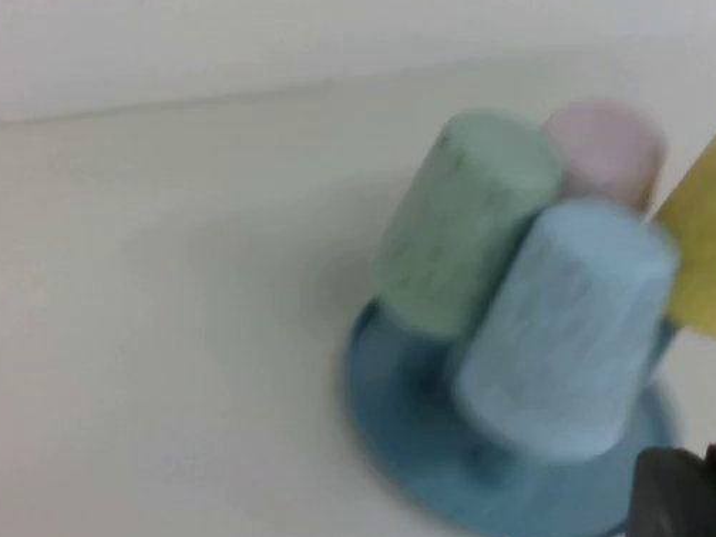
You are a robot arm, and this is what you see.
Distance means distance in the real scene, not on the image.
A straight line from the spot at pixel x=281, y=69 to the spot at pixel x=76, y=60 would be 156 mm long.
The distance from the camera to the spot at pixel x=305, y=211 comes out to 587 mm.
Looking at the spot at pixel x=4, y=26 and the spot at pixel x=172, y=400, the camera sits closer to the spot at pixel x=172, y=400.
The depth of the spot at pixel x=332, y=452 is 433 mm.
